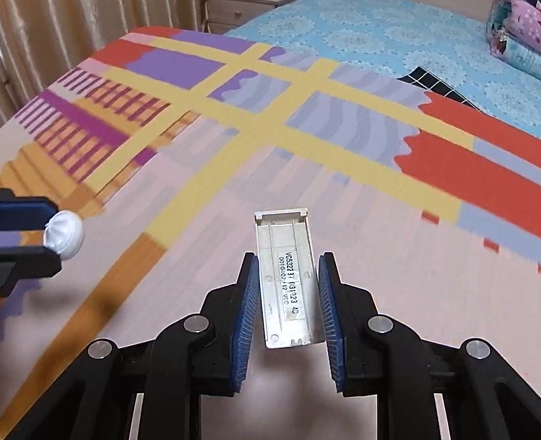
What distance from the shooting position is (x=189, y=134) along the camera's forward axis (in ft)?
0.86

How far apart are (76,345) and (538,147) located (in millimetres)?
425

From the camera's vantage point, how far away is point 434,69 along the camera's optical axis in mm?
830

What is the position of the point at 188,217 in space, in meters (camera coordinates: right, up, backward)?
(-0.056, 0.001, -0.213)

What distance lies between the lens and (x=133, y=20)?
125.5 centimetres

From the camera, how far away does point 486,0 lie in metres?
1.06

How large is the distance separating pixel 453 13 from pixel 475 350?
1837 millimetres

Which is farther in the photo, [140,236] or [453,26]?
[453,26]

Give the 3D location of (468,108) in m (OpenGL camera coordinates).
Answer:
(0.203, 0.111, -0.267)

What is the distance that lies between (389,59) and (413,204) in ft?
2.82

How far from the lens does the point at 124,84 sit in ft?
1.06

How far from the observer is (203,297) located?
180 millimetres

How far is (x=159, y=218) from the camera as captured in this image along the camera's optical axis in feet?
0.70

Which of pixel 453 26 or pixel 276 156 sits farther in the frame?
pixel 453 26

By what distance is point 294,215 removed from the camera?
5.48 inches

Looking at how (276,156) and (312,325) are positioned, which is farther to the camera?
(276,156)

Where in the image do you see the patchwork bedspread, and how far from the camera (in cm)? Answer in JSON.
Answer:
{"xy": [347, 182], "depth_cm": 22.2}

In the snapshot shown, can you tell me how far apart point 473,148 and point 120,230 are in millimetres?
294
